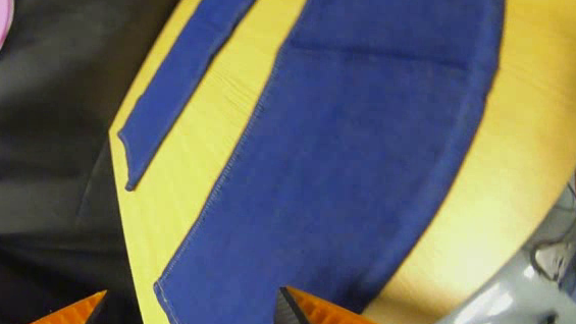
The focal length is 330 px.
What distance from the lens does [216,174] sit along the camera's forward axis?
0.374 metres

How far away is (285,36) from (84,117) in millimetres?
570

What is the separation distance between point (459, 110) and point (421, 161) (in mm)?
47

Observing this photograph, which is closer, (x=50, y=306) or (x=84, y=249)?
(x=50, y=306)

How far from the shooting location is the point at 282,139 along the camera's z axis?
311mm

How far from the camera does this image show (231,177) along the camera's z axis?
0.346 metres

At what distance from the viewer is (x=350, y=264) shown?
216mm

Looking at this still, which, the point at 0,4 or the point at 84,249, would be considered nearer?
the point at 0,4

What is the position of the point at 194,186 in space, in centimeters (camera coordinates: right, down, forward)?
(-11.8, 3.6, 40.0)

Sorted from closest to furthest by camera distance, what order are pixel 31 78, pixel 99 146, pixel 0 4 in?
1. pixel 0 4
2. pixel 31 78
3. pixel 99 146

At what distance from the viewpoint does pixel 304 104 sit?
1.004 feet

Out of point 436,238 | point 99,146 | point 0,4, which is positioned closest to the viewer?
point 436,238

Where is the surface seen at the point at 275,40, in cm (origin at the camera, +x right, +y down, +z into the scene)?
(-0.7, -16.7, 37.5)

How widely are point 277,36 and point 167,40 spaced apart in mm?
385

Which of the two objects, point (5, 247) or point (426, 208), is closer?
point (426, 208)

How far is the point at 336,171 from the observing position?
254 mm

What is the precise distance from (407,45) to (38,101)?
73.0cm

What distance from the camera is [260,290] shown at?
0.260 meters

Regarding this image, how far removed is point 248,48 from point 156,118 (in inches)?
9.66

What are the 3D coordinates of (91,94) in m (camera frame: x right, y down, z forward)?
(-0.445, -0.186, 0.639)

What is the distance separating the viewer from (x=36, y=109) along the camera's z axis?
1.866 feet

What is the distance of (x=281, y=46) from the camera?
0.358 meters

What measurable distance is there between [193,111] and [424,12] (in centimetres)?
36.2
